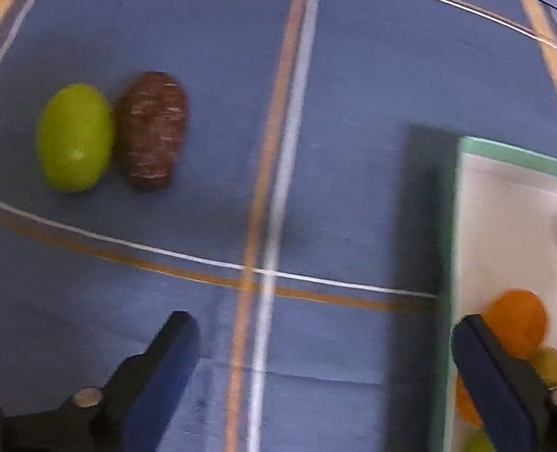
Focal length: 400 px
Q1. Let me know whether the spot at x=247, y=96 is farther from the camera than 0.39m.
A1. no

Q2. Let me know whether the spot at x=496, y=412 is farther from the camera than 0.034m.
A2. yes

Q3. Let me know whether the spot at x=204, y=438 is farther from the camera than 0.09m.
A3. yes

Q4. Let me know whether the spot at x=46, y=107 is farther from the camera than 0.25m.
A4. no

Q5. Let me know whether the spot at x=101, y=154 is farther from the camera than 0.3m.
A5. no

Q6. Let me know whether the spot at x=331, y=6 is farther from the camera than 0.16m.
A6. yes

